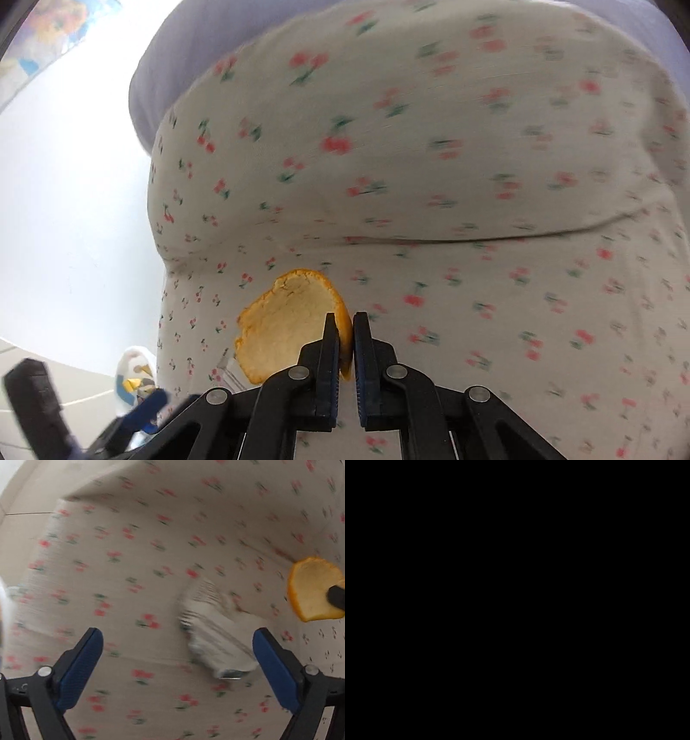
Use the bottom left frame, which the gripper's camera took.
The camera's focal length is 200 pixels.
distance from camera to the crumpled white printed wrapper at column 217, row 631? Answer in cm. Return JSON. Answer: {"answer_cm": 15.6}
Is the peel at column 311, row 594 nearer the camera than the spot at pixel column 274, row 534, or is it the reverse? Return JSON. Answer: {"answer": "peel at column 311, row 594"}
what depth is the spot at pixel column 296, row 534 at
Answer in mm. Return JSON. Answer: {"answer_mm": 172}
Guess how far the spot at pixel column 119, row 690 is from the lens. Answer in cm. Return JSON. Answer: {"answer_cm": 13.8}
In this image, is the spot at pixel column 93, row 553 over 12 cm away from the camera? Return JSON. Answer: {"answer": true}
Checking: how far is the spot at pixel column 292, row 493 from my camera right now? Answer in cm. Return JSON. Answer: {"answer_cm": 13.1}
